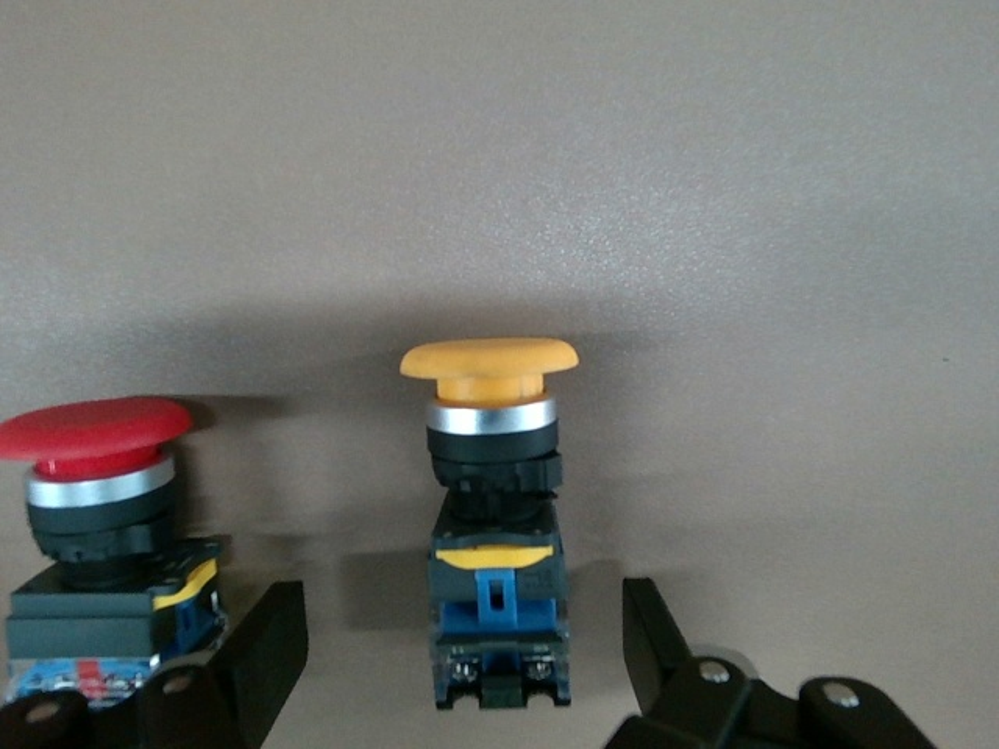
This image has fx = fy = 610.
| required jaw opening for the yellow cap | 1.5 cm |
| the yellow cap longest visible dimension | 3.5 cm |
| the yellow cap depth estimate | 13.1 cm |
